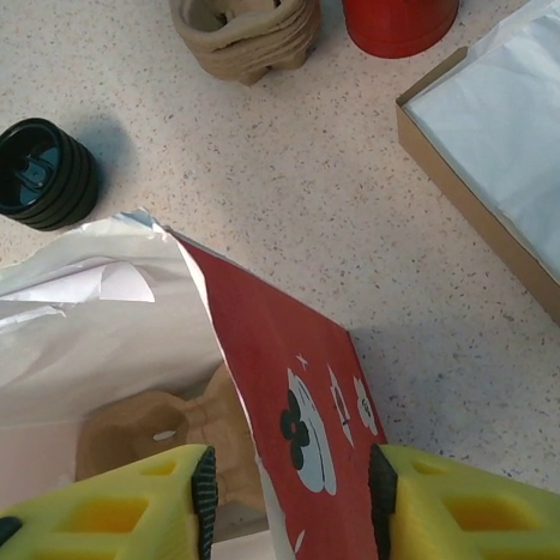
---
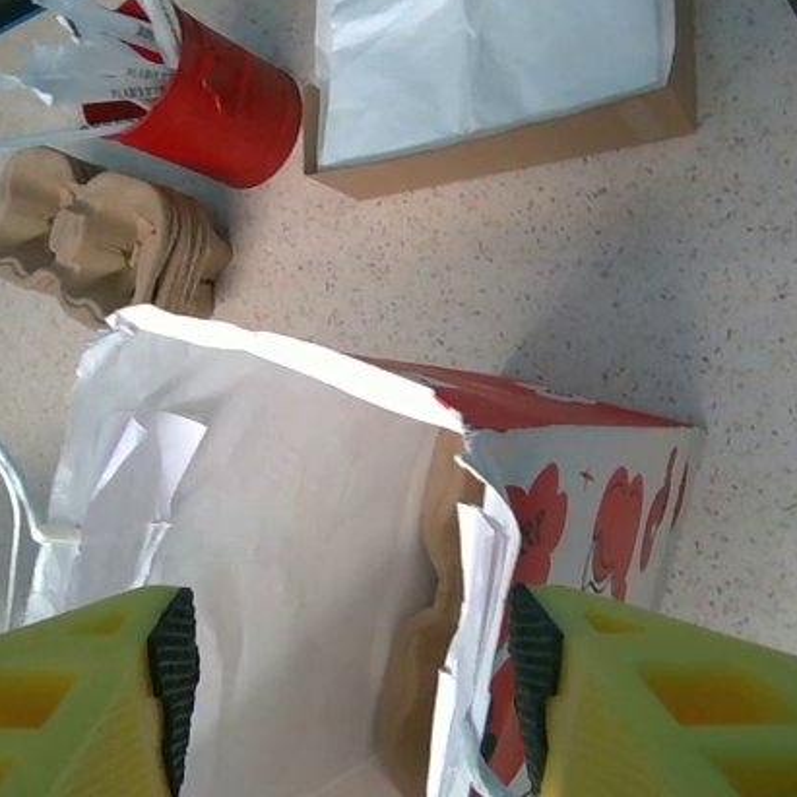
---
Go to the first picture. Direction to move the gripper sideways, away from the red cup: left.
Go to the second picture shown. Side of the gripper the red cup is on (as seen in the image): left
